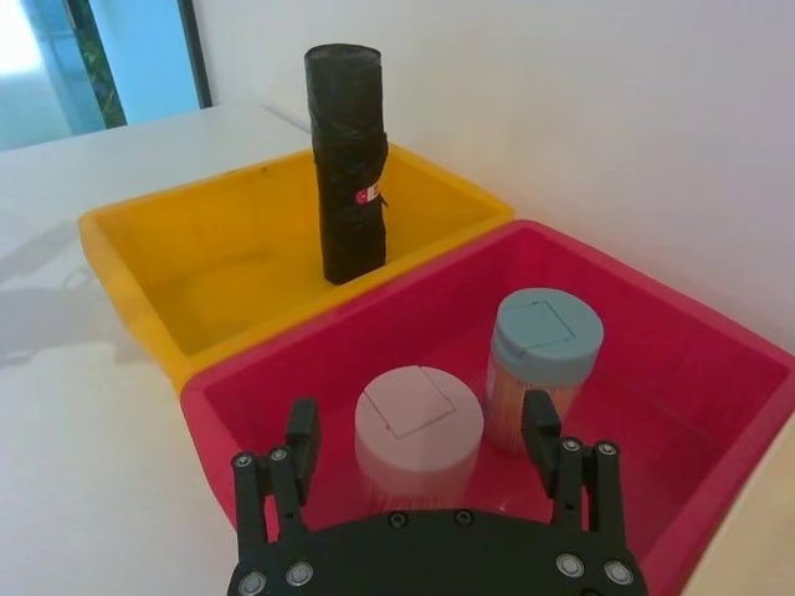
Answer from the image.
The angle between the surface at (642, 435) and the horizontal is 2°.
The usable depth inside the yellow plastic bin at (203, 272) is 7.0 cm.
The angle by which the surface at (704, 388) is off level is 87°.
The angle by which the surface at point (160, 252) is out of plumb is 3°.
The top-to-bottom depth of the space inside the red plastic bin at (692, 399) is 7.3 cm.
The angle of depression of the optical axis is 41°.
